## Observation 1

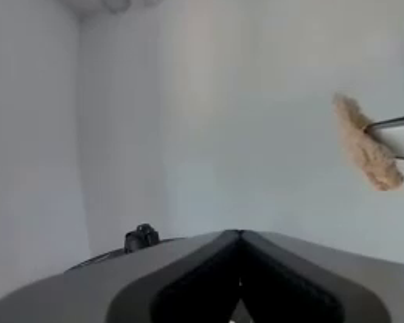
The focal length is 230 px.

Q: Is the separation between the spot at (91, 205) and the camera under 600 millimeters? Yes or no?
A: No.
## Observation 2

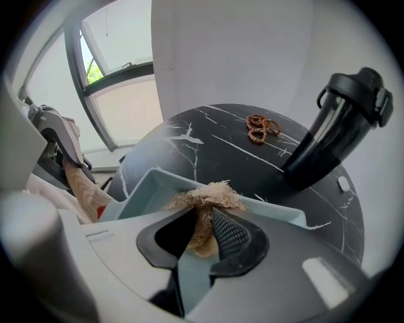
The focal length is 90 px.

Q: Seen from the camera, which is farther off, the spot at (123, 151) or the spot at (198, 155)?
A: The spot at (123, 151).
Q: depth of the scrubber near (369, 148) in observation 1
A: 138 millimeters.
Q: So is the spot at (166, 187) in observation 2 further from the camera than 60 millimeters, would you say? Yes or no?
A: Yes.
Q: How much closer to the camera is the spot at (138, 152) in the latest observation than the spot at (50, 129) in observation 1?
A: 902 millimeters.
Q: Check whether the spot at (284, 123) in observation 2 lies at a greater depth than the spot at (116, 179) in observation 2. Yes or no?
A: Yes.
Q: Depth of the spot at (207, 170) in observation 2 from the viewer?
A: 159 millimeters.
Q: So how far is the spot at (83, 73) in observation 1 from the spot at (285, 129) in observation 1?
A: 1186 millimeters.
